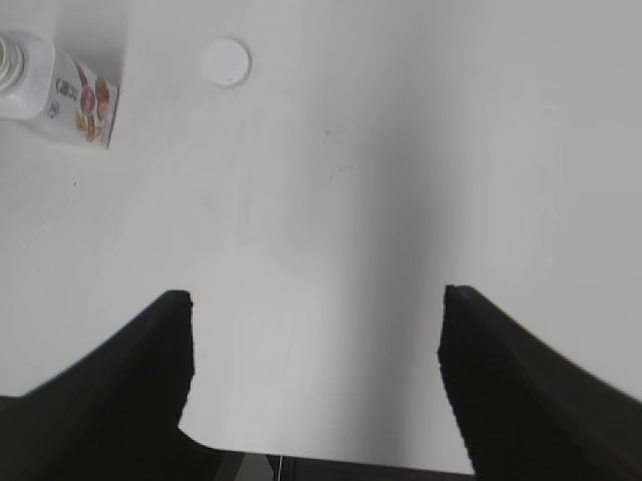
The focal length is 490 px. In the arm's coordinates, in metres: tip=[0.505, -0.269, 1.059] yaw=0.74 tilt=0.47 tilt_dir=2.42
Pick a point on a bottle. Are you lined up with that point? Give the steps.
Bottle: pixel (55, 90)
Where the gripper would land: (331, 269)
Gap right in the picture ≈ -0.173 m
Gap up in the picture ≈ 0.120 m
Picture right, in the arm's axes = (cos(yaw), sin(yaw)) = (cos(0.74), sin(0.74)) = (0.738, 0.674)
Picture up, in the arm's axes = (-sin(yaw), cos(yaw)) = (-0.674, 0.738)
Move = gap right × picture right + gap up × picture up = -0.173 × (0.738, 0.674) + 0.120 × (-0.674, 0.738) = (-0.209, -0.028) m
New position = tip + move = (0.505, -0.269) + (-0.209, -0.028) = (0.296, -0.297) m
Distance to move = √((-0.209)² + (-0.028)²) = 0.211 m
Lined up (within 0.02 m)? 0.211 ≥ 0.02, so no
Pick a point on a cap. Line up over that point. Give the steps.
Cap: pixel (226, 62)
Where the gripper would land: (331, 269)
Gap right in the picture ≈ -0.083 m
Gap up in the picture ≈ 0.168 m
Picture right, in the arm's axes = (cos(yaw), sin(yaw)) = (cos(0.74), sin(0.74)) = (0.738, 0.674)
Picture up, in the arm's axes = (-sin(yaw), cos(yaw)) = (-0.674, 0.738)
Move = gap right × picture right + gap up × picture up = -0.083 × (0.738, 0.674) + 0.168 × (-0.674, 0.738) = (-0.174, 0.068) m
New position = tip + move = (0.505, -0.269) + (-0.174, 0.068) = (0.331, -0.201) m
Distance to move = √((-0.174)² + 0.068²) = 0.187 m
Lined up already (within 0.02 m)? 0.187 ≥ 0.02, so no
